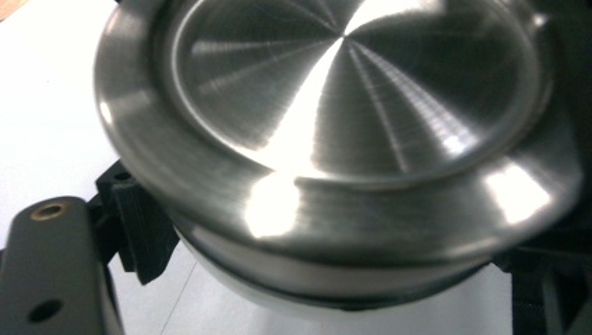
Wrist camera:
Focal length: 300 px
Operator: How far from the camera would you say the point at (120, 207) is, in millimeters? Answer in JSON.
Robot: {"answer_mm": 76}
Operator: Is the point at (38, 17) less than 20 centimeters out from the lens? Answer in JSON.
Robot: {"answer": false}
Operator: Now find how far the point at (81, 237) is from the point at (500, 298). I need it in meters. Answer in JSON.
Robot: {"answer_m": 0.230}
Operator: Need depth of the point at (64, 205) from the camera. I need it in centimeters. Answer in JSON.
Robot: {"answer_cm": 7.3}
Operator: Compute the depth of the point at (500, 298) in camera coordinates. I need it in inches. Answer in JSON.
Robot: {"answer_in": 7.6}
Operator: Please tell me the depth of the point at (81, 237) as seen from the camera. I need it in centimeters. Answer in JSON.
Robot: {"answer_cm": 6.4}
